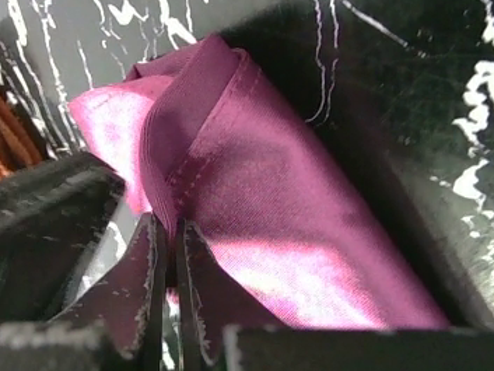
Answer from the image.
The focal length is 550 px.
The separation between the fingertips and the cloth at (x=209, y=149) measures 25 mm.
